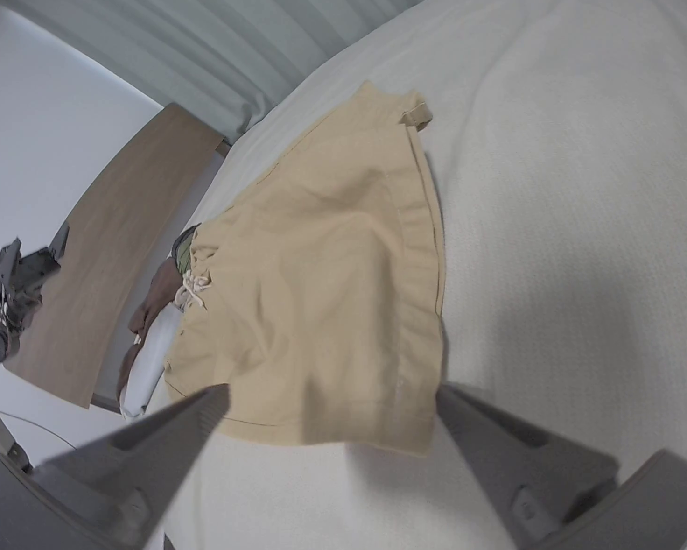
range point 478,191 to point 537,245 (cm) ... 5
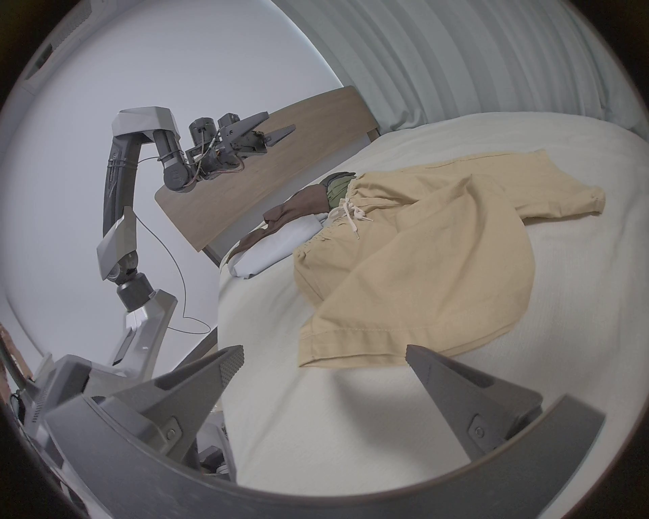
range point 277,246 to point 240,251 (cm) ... 18
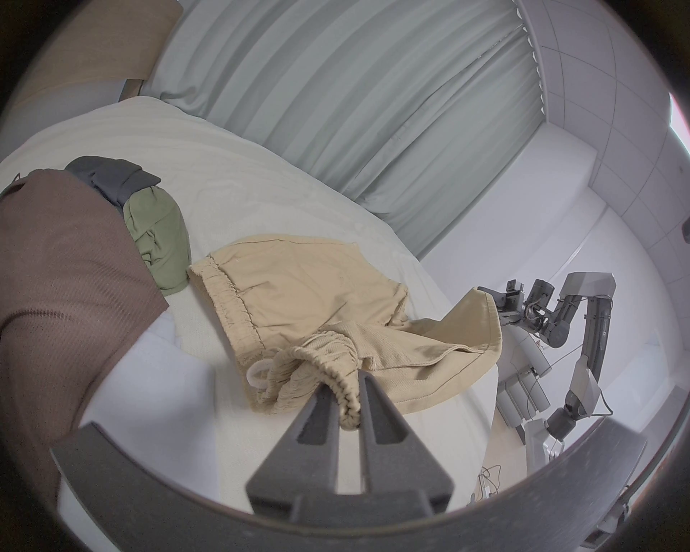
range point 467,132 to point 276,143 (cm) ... 152
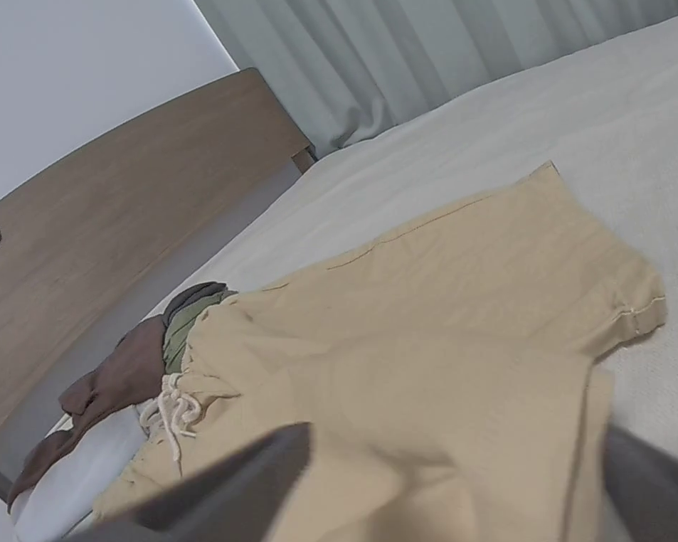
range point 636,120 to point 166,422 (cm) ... 56
